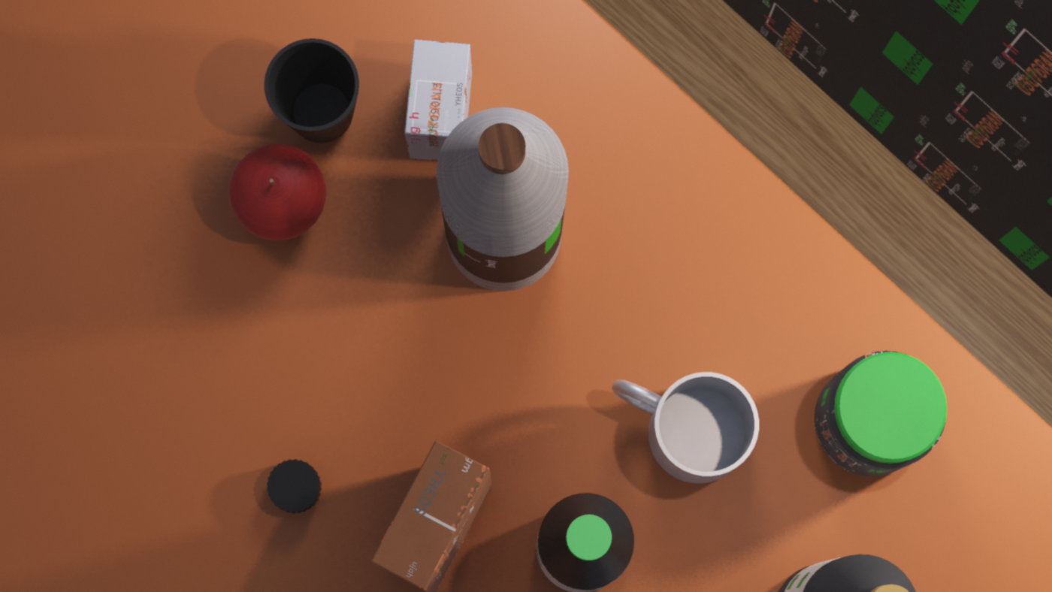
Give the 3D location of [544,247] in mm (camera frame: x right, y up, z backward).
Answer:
(13, 34, -1577)

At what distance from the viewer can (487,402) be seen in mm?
1690

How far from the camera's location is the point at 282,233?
166.2 cm

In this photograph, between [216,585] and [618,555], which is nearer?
[618,555]

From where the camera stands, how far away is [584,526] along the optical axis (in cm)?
148.5

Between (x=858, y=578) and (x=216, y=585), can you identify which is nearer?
(x=858, y=578)

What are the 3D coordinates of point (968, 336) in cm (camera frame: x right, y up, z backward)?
(52.0, -4.7, -261.1)

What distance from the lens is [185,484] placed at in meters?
1.679

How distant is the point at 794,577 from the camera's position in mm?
1628

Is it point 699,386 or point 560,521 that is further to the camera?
point 699,386

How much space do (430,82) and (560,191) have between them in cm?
21.0

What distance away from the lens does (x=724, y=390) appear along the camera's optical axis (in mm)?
1662

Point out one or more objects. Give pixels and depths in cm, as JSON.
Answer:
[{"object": "cap", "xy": [294, 486], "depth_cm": 166.2}, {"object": "box", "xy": [436, 95], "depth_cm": 163.8}]

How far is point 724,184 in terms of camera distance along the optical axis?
5.634 ft

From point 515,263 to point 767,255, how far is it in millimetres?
232

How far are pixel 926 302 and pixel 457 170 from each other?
4.188ft

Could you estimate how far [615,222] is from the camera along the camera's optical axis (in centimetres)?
171.2

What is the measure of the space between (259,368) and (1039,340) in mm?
1221
